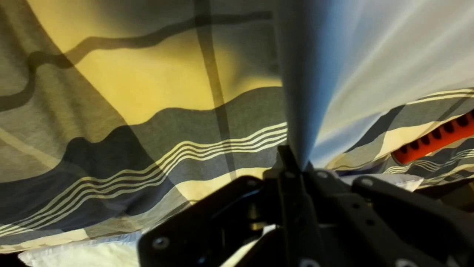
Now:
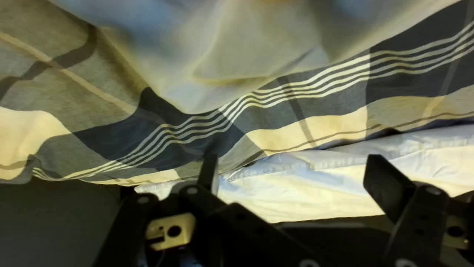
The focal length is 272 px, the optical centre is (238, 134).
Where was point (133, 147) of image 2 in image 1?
[40, 205]
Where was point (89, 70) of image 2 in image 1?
[16, 120]
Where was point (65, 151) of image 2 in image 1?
out of view
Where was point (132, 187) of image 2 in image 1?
[16, 254]
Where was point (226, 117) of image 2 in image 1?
[161, 170]
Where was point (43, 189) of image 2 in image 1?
out of view
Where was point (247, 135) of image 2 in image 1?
[176, 186]
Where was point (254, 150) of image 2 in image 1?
[181, 201]
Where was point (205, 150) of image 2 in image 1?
[130, 205]
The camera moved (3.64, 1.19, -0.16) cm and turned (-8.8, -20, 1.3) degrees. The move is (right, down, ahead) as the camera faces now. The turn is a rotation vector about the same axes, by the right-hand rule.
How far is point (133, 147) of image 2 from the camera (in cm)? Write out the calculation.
Match in image 1: (40, 205)
Lens distortion: small
Corrected for the turn = (40, 205) rotated by (8.8, 20, -1.3) degrees = (164, 157)
Parallax in x = 164 - 133 = 31 px
Pixels from centre = 164 - 238 = -74 px
Depth = (focal length * move right - pixels from centre * move ahead) / parallax = (272 * 3.64 - (-74) * (-0.16)) / 31 = (990.08 - 11.84) / 31 = 978.24 / 31 = 31.6 cm
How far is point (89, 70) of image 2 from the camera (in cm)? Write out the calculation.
Match in image 1: (16, 120)
Lens distortion: small
Corrected for the turn = (16, 120) rotated by (8.8, 20, -1.3) degrees = (140, 87)
Parallax in x = 140 - 89 = 51 px
Pixels from centre = 140 - 238 = -98 px
Depth = (focal length * move right - pixels from centre * move ahead) / parallax = (272 * 3.64 - (-98) * (-0.16)) / 51 = (990.08 - 15.68) / 51 = 974.4 / 51 = 19.1 cm
